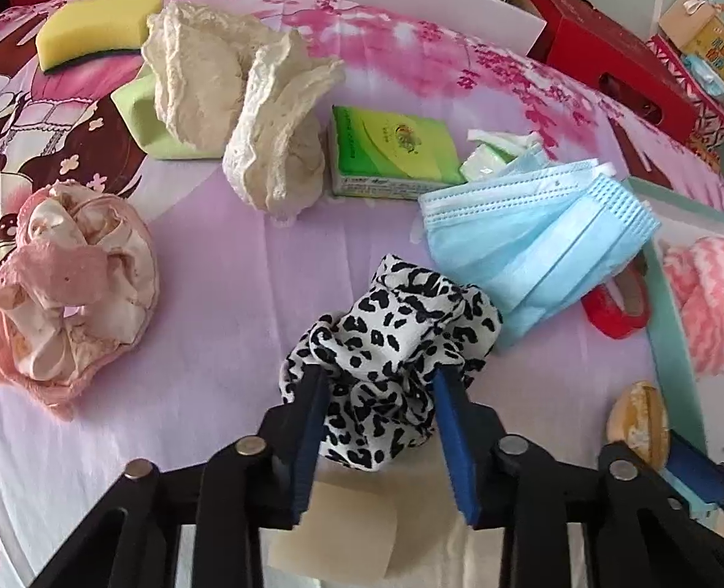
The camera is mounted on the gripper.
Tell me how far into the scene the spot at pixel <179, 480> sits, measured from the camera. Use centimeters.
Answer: 7.3 cm
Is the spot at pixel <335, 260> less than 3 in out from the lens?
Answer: No
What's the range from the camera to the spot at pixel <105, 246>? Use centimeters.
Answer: 11.1 cm
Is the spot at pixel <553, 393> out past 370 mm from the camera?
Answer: No
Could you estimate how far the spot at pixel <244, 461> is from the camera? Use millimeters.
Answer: 74 mm
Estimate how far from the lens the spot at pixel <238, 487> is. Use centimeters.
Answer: 6.6 cm
